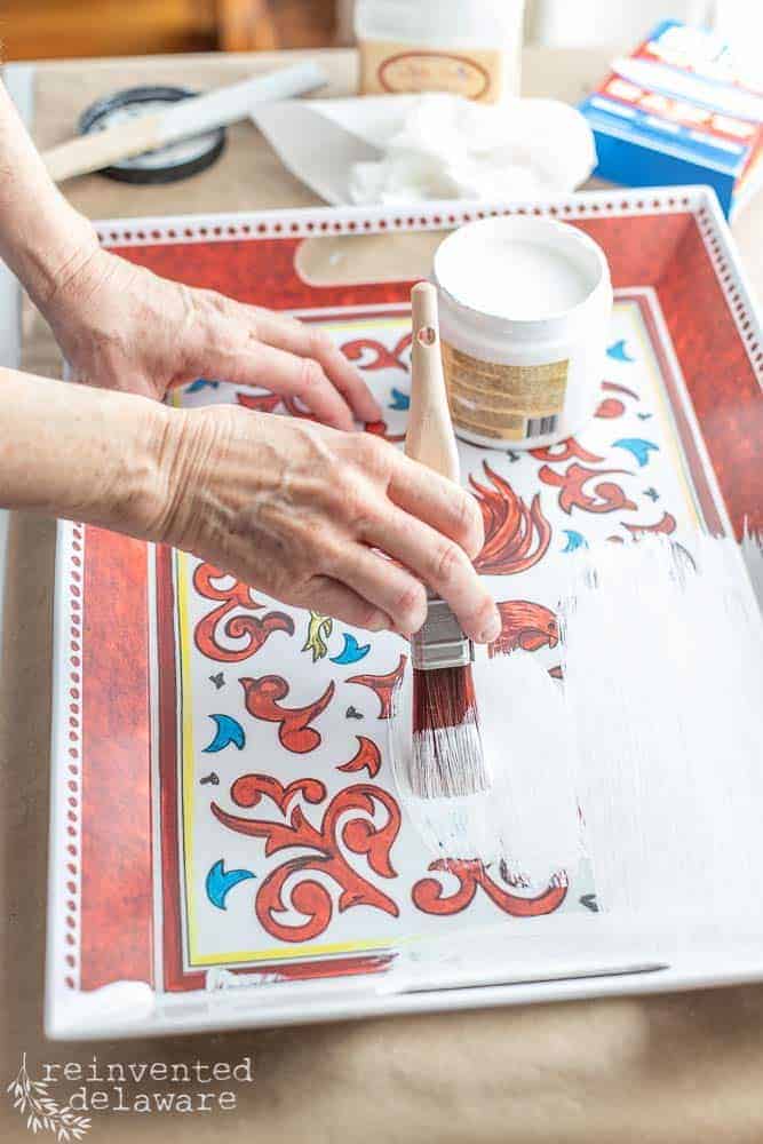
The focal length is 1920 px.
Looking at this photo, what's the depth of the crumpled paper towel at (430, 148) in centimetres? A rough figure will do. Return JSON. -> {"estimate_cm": 96}
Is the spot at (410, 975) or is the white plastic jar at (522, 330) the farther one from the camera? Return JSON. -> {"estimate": "white plastic jar at (522, 330)"}
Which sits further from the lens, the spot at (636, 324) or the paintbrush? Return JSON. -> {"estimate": "spot at (636, 324)"}
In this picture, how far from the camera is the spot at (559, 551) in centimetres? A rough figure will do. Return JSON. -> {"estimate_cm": 82}
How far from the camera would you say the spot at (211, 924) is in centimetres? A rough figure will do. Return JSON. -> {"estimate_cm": 71}
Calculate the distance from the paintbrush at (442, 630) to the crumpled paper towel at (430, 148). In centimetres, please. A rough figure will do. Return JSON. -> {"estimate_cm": 32}
